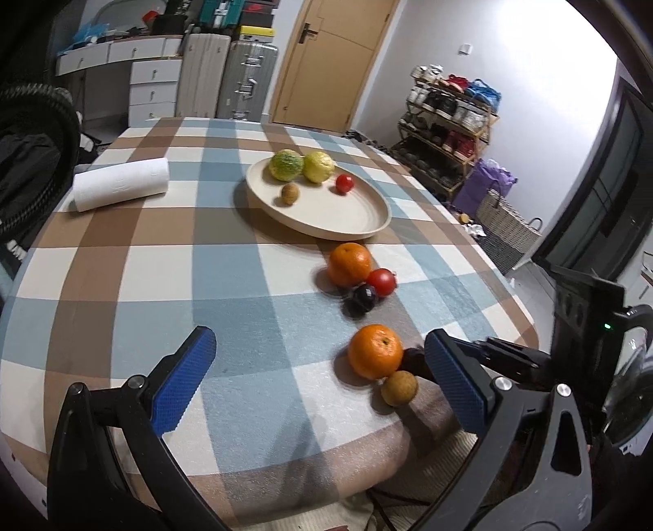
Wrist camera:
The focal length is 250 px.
**Question:** How much farther into the scene does the point at [436, 54] lie than the point at [156, 219]? Answer in inches.
**Answer:** approx. 52.7 inches

**Question:** Find which of the point at [149, 177] and the point at [419, 105] lies farther from the camera.
**Answer:** the point at [419, 105]

**Question:** How much distance separates the camera from the point at [275, 291]? Answer in inches.
**Answer:** approx. 8.4 inches

**Question:** In this picture, how far from the camera is the point at [446, 147]? Answer in inches.
**Answer:** approx. 58.0 inches

